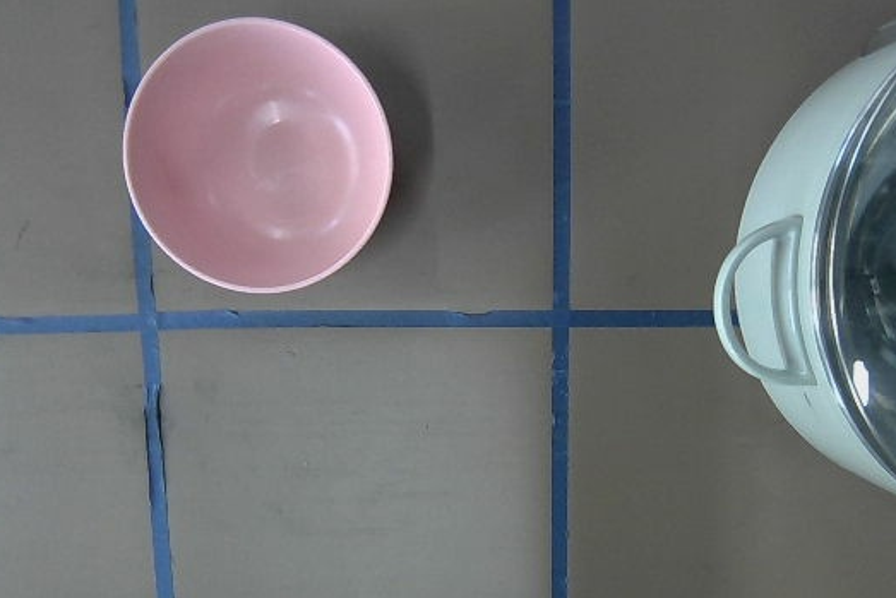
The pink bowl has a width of 13.4 centimetres.
